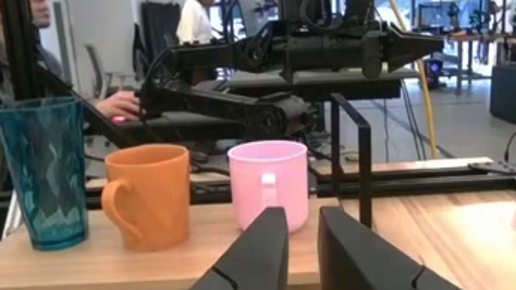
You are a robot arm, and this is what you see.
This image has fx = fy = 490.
Find the distance between the orange mug at x=144, y=198 and the camera.
Answer:
About 48.4 cm from the camera.
Tell me if the orange mug at x=144, y=198 would slide into a 5.5 cm opening without touching the sides. True or false?
Answer:
false
Tell me how far into the scene the cup at x=38, y=123 sits, measured from the camera.
Answer:
Around 49.1 cm.
